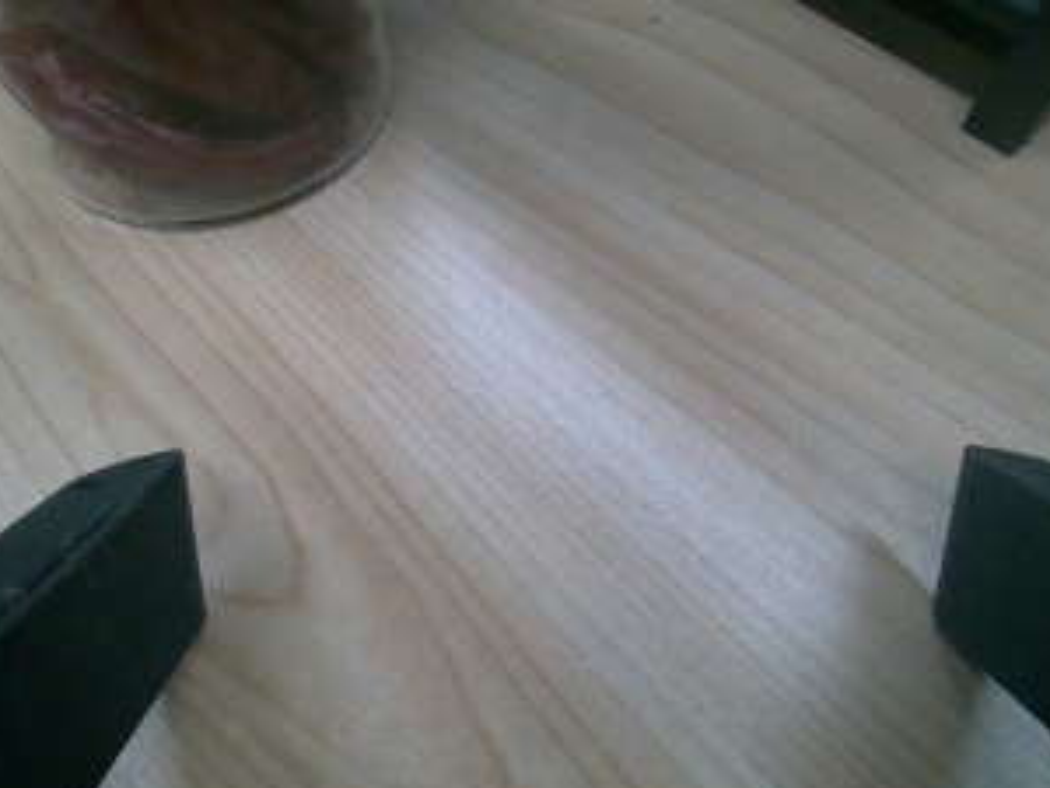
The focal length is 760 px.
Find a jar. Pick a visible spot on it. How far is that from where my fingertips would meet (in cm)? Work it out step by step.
Where the fingertips would meet: at (552, 464), depth ≈ 11.2 cm
Jar: at (208, 99), depth ≈ 10.9 cm
Forward = object depth - fingertip depth = 10.9 - 11.2 = -0.3 cm
Right of the fingertips ≈ -5.0 cm
Down from the fingertips ≈ -5.3 cm
Distance = √(forward² + right² + down²) = √((-0.3)² + (-5.0)² + (-5.3)²) = 7.3 cm
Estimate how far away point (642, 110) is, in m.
0.136
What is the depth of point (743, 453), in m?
0.105
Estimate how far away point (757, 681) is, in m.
0.092
